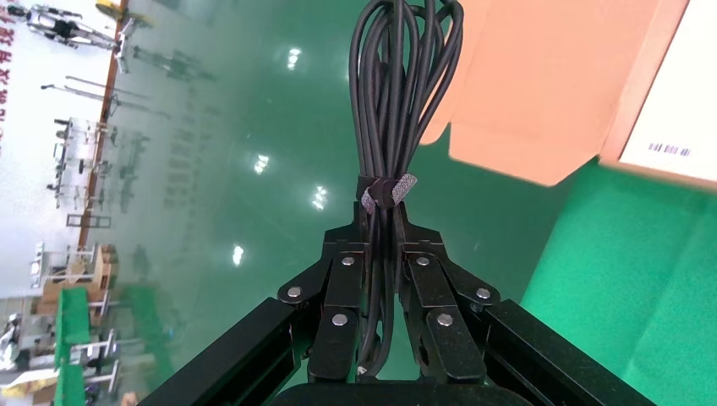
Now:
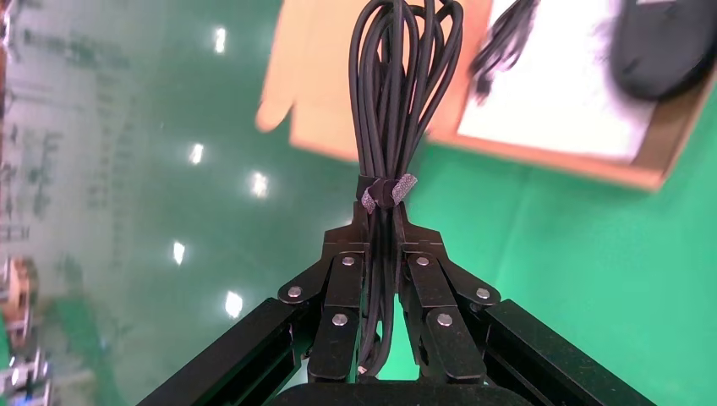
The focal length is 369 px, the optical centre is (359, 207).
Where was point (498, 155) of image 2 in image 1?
[668, 182]
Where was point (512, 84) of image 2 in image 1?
[691, 115]
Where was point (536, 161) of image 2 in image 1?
[716, 190]
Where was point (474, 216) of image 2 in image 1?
[636, 239]
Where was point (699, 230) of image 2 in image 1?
out of view
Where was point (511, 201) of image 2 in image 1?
[681, 227]
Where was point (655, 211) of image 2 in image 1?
out of view
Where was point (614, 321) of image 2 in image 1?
out of view
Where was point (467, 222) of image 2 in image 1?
[626, 243]
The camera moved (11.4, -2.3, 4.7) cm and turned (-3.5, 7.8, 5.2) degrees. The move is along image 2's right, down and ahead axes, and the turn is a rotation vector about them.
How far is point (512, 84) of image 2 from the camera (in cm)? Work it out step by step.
Same point in image 1: (691, 115)
Lens distortion: small
Corrected for the turn = (691, 115) rotated by (3.5, -7.8, -5.2) degrees = (605, 76)
Disparity in x = 605 − 512 = 93 px
Pixels from centre = 605 − 359 = 246 px
Depth = (focal length × move right − pixels from centre × move ahead) ÷ disparity = (369 × 11.4 − 246 × 4.7) ÷ 93 = (4206.6 − 1156.2) ÷ 93 = 3050.4 ÷ 93 = 32.8 cm
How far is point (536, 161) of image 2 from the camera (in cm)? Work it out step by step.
Same point in image 1: (716, 190)
Lens distortion: small
Corrected for the turn = (716, 190) rotated by (3.5, -7.8, -5.2) degrees = (628, 143)
Disparity in x = 628 − 536 = 92 px
Pixels from centre = 628 − 359 = 269 px
Depth = (focal length × move right − pixels from centre × move ahead) ÷ disparity = (369 × 11.4 − 269 × 4.7) ÷ 92 = (4206.6 − 1264.3) ÷ 92 = 2942.3 ÷ 92 = 32.0 cm
